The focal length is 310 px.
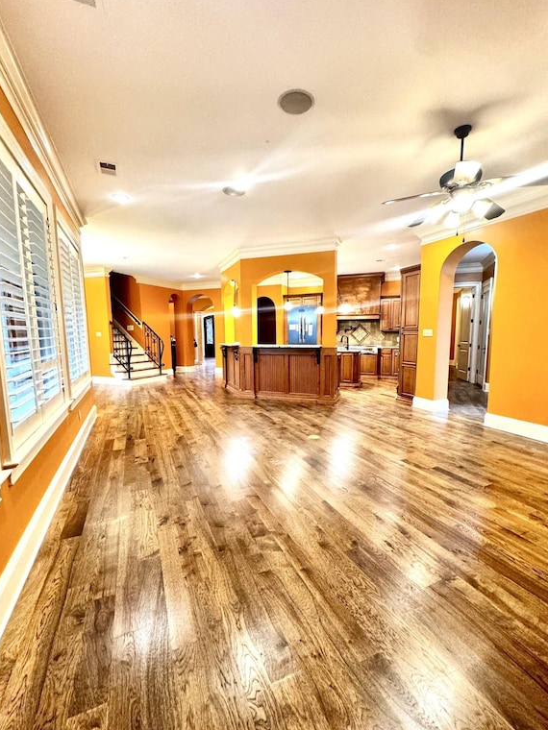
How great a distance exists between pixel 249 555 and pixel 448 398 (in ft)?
18.1

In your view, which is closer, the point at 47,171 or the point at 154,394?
the point at 47,171

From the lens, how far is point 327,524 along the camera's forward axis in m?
2.10

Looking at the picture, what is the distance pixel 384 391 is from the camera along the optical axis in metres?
7.03

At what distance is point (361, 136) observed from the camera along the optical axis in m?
2.65

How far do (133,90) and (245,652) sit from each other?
10.8ft

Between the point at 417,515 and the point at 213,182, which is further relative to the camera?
the point at 213,182

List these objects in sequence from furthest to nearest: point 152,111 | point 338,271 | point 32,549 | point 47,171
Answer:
point 338,271 → point 47,171 → point 152,111 → point 32,549

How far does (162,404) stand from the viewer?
5992 mm

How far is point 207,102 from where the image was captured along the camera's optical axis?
2.30 metres

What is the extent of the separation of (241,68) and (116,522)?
3079 millimetres

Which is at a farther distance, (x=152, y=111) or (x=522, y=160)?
(x=522, y=160)

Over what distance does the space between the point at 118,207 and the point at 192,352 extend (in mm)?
7438

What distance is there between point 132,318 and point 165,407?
5.16 m

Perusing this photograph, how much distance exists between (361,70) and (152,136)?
1.72m

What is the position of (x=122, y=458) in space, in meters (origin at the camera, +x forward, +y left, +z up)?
(3.40, 1.61, -1.01)

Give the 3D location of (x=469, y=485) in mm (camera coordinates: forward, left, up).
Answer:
(2604, -1687, -1042)

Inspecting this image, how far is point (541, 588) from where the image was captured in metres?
1.52

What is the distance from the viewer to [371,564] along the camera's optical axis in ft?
5.68

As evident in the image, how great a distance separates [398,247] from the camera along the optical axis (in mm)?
6253

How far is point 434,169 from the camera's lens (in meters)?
3.17

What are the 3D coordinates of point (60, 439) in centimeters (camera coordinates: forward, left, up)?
(288, 191, -68)

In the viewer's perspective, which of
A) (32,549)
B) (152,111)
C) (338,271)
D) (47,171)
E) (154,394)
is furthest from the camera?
(338,271)
